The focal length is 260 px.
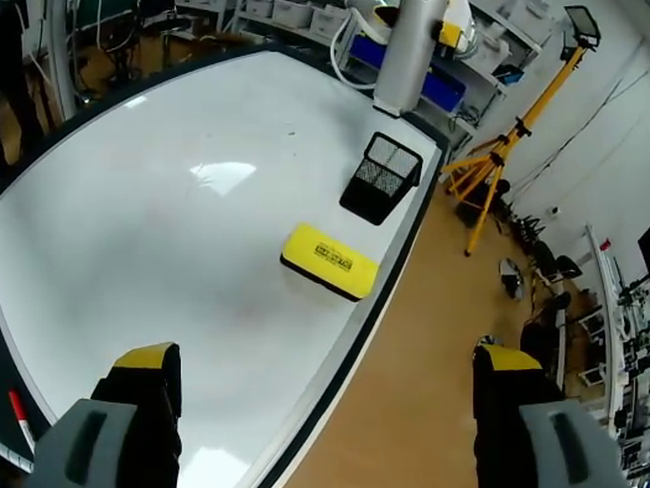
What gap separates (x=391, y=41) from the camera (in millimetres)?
216

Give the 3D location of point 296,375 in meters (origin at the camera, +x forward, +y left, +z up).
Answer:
(0.243, 0.029, -0.136)

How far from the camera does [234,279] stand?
275 mm

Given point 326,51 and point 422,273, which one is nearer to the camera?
point 422,273

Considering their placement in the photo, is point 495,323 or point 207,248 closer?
point 207,248

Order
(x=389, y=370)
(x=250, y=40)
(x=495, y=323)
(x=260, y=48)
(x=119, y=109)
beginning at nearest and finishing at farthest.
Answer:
(x=119, y=109)
(x=260, y=48)
(x=389, y=370)
(x=495, y=323)
(x=250, y=40)

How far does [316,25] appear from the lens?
1.50m

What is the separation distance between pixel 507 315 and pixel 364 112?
1.72m

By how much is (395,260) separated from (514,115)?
85.99 inches

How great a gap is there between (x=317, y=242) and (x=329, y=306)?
0.08m

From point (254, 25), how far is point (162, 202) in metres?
2.57

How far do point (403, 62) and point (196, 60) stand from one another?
571 mm

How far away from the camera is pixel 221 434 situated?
187mm

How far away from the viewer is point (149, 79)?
1.323 feet

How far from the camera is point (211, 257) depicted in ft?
0.91

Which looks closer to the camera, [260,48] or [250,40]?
[260,48]

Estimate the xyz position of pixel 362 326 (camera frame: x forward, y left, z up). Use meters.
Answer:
(0.295, -0.043, -0.097)

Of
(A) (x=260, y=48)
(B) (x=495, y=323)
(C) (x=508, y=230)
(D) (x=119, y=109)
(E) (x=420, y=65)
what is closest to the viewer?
(E) (x=420, y=65)

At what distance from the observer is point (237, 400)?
0.21 metres

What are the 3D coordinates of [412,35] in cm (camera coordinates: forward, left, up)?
(19.6, -9.1, 21.6)

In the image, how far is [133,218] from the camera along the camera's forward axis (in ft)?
0.86

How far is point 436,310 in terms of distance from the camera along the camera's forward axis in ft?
4.31

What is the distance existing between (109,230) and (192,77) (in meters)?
0.41
